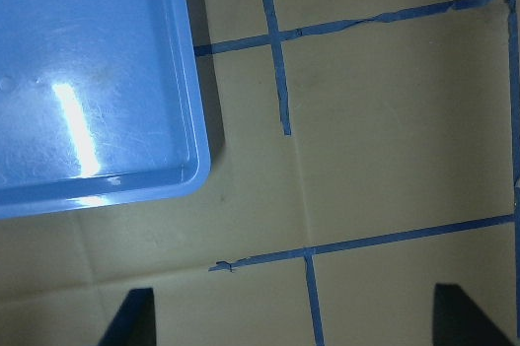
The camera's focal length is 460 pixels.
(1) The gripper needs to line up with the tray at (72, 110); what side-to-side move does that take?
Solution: The arm's lateral step to align the jaws with the tray at (72, 110) is 8.0 in to the left.
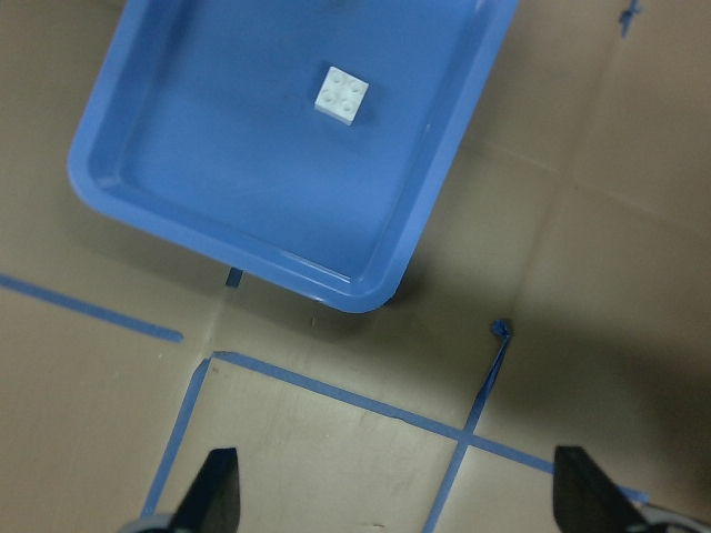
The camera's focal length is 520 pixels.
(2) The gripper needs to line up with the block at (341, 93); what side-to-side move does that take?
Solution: The arm's lateral step to align the jaws with the block at (341, 93) is 1.1 in to the left.
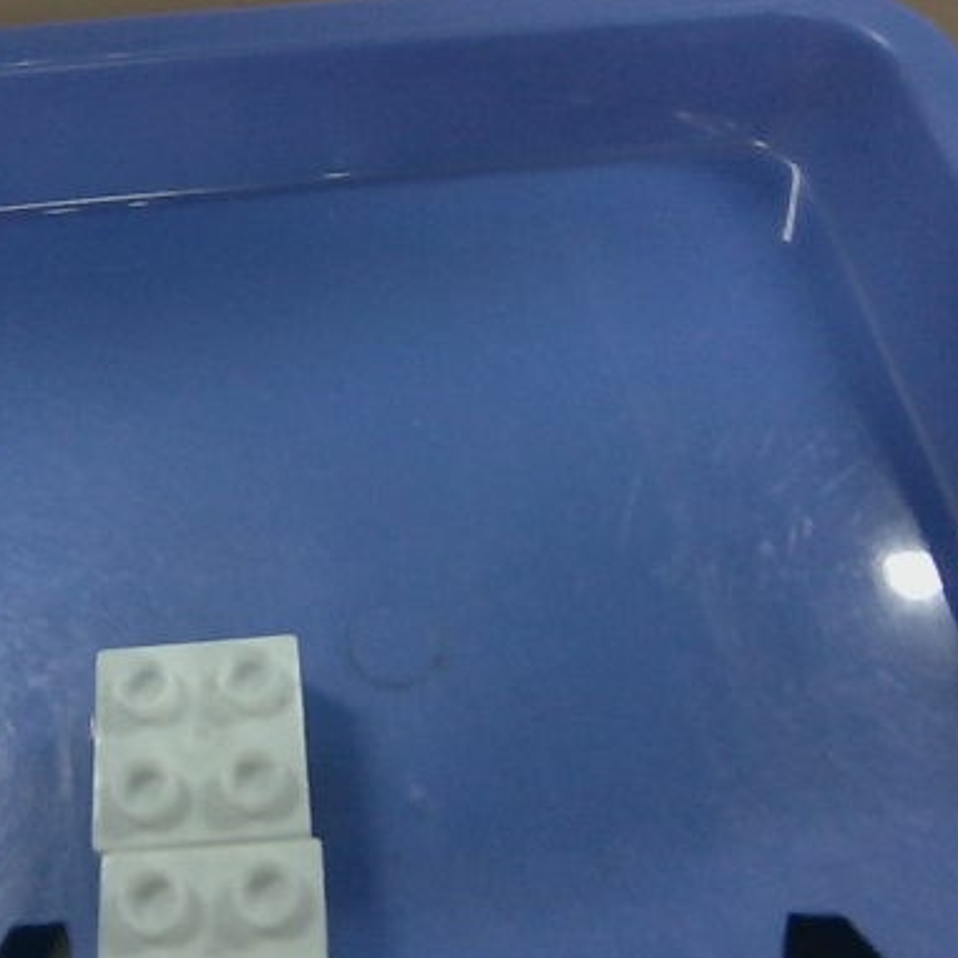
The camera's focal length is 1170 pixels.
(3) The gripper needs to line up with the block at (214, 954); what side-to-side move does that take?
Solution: The arm's lateral step to align the jaws with the block at (214, 954) is 1.1 in to the left.
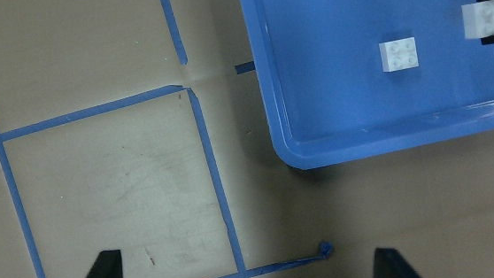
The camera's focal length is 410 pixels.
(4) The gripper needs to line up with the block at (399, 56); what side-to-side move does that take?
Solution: The arm's lateral step to align the jaws with the block at (399, 56) is 7.1 in to the right.
